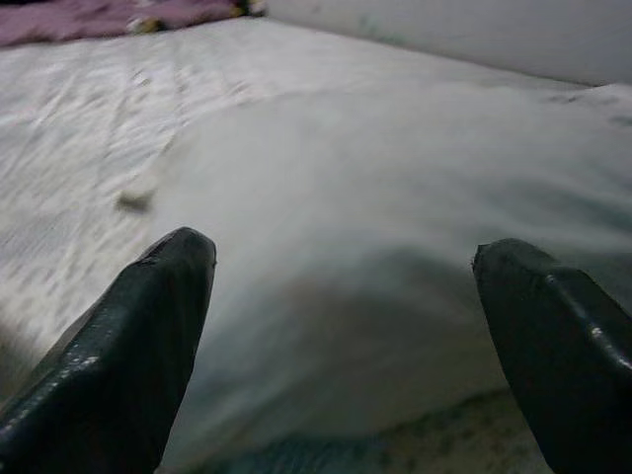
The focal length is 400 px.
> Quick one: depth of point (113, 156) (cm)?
approximately 53 centimeters
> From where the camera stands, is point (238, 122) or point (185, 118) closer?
point (238, 122)
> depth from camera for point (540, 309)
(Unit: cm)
approximately 7 centimeters
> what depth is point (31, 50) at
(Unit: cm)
approximately 90 centimeters
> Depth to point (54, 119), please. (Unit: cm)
approximately 61 centimeters
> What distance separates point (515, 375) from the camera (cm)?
approximately 8 centimeters
